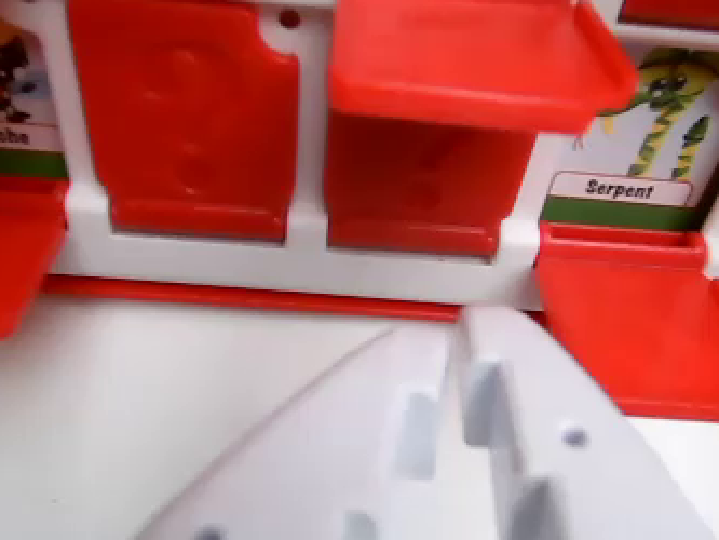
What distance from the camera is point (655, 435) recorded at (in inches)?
5.15

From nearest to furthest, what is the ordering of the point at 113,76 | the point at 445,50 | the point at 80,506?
1. the point at 445,50
2. the point at 113,76
3. the point at 80,506

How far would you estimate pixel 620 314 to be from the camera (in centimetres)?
10.2

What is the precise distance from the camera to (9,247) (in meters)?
0.101

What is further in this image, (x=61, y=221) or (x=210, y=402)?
(x=210, y=402)

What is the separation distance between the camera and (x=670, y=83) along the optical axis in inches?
3.94

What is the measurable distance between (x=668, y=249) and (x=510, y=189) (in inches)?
1.08

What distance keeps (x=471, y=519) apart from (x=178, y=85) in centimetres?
8.5

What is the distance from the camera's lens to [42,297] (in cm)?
12.6

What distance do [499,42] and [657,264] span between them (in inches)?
2.19

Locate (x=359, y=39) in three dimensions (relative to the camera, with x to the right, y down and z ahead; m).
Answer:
(0.000, -0.021, 0.067)

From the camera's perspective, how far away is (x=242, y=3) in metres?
0.087

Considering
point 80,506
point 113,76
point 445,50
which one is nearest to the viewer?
point 445,50

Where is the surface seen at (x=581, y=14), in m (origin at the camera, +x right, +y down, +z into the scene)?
(0.024, -0.027, 0.079)

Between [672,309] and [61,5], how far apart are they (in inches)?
3.47

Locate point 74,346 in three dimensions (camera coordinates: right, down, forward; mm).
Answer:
(-47, 13, 126)

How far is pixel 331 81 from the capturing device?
0.197 ft

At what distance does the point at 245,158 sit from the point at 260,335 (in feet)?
0.124

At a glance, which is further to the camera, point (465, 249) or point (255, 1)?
point (465, 249)

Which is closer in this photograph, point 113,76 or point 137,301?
point 113,76

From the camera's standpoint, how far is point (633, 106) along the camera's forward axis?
4.03 inches

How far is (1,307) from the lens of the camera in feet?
0.302
